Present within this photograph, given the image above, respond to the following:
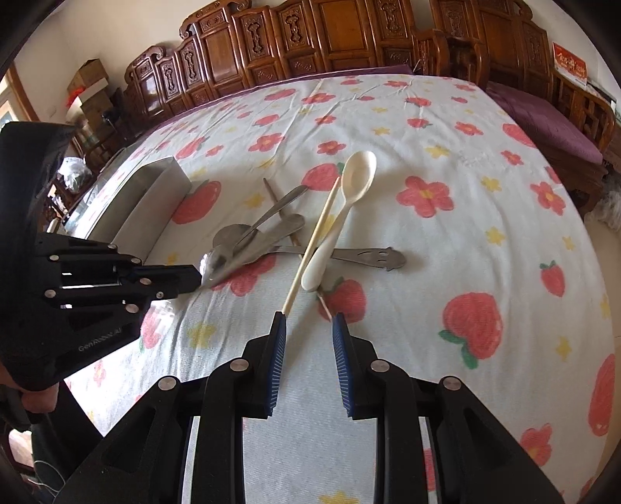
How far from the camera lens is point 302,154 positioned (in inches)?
11.02

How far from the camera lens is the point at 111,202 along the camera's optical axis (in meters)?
0.273

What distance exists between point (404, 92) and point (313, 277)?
0.423 m

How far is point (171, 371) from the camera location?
0.163m

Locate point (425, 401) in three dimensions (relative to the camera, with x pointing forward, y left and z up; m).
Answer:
(0.065, -0.040, -0.048)

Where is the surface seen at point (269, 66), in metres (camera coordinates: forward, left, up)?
(0.946, 0.209, 1.041)

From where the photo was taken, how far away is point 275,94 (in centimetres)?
48.2

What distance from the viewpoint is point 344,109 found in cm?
34.0

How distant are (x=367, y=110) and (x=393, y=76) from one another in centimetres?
25.4

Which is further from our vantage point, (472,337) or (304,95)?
(304,95)

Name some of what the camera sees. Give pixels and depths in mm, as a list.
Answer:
- fork (271, 236): 205 mm
- brown chopstick (324, 306): 165 mm
- flowered tablecloth (485, 232): 163 mm
- cream chopstick (314, 240): 195 mm
- white spoon (358, 170): 221 mm

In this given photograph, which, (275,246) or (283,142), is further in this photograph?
(283,142)

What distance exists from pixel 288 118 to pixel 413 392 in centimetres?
42.0

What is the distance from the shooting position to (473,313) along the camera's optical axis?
134mm

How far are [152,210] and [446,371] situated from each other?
1.109 feet

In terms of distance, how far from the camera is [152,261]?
0.800 feet

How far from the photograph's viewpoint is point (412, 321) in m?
0.145

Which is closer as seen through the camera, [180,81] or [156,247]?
[156,247]
